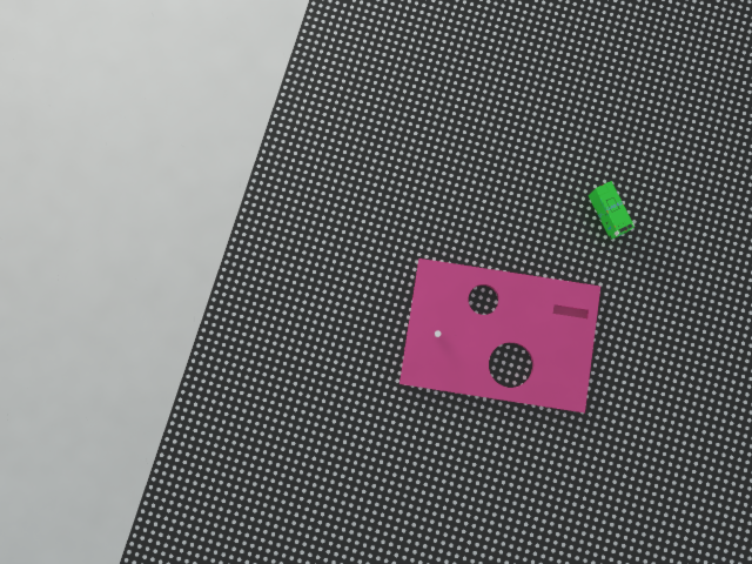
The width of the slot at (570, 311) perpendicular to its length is 1.0 centimeters.
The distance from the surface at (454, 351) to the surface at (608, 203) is 24.1 centimeters.
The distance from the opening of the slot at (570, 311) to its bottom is 0.6 centimeters.
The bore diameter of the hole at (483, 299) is 3.5 centimeters.
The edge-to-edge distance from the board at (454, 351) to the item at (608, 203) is 5.8 centimeters.
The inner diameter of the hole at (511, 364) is 5.1 centimeters.
